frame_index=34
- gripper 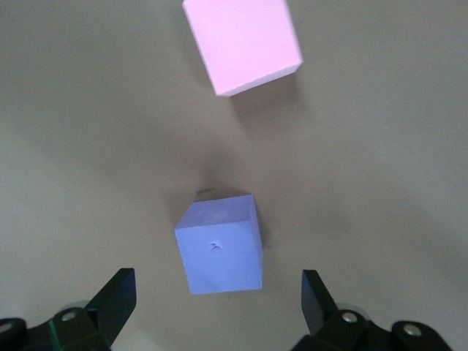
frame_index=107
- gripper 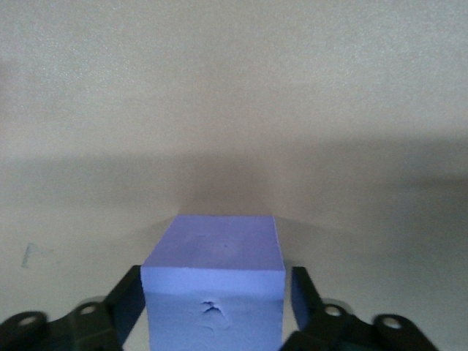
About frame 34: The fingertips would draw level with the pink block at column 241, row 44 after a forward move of 27 millimeters.
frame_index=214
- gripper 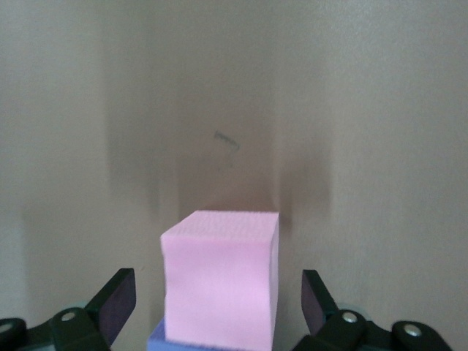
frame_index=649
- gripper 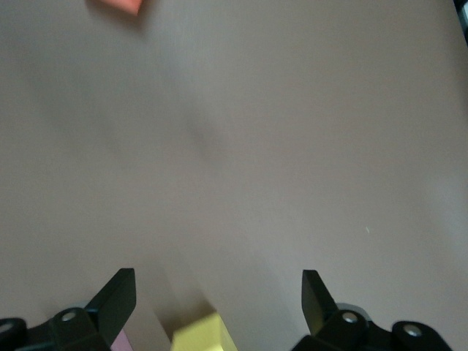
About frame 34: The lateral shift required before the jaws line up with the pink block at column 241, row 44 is 14 millimeters to the right.
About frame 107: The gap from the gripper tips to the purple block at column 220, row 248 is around 44 millimeters.
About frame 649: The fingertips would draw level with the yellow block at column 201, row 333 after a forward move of 150 millimeters.
